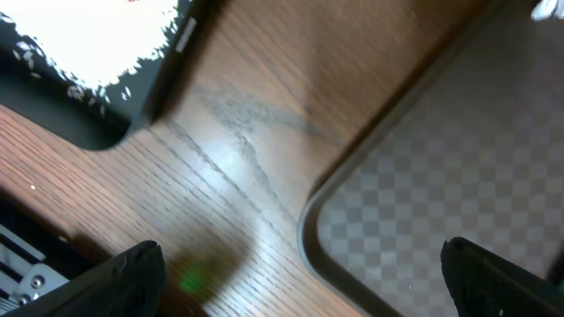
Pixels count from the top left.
fingertip plane to the black tray at column 94, row 126 (centimetres): 12.8
fingertip-to-black tray at column 94, row 126 lateral offset (centimetres; count right as positive): -14.6
